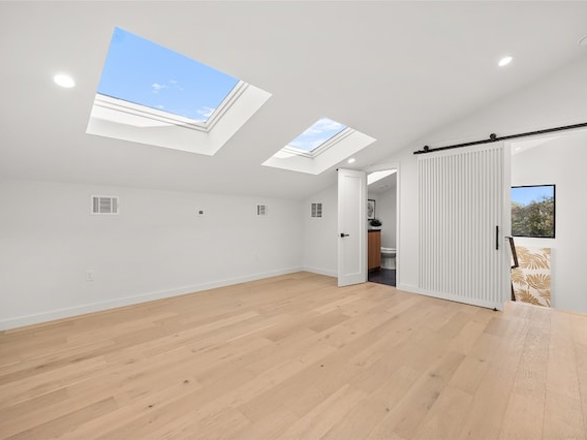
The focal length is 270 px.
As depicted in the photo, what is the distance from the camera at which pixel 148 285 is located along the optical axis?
13.0 feet

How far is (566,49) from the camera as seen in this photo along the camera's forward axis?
2.74 metres

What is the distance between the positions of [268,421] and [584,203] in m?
5.99

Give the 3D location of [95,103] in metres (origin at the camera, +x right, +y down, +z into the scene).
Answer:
(-1.98, -1.16, 2.74)

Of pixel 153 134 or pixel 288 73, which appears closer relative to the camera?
pixel 288 73

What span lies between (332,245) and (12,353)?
15.2ft

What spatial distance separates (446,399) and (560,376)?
106cm

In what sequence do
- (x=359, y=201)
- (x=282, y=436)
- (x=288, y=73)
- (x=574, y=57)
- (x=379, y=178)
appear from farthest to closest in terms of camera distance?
1. (x=379, y=178)
2. (x=359, y=201)
3. (x=574, y=57)
4. (x=288, y=73)
5. (x=282, y=436)

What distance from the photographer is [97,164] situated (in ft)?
10.3

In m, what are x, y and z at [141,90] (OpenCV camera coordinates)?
(-1.56, -1.33, 2.80)

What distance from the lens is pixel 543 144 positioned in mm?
4897

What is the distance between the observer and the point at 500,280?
345 centimetres

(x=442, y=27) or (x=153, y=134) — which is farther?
(x=153, y=134)

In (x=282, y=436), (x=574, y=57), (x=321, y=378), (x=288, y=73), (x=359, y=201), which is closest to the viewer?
(x=282, y=436)

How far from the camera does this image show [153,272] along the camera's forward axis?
4022 millimetres

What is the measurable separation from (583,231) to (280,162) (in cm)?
527

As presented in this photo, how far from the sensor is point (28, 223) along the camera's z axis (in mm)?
3151

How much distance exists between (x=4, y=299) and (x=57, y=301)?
0.44 m

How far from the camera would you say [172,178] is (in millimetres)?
3822

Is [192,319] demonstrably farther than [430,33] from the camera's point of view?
Yes

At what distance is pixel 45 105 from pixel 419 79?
3.44 meters

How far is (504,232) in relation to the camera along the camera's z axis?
3.46 m

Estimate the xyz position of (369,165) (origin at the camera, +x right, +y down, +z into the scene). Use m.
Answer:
(1.41, -1.00, 4.90)
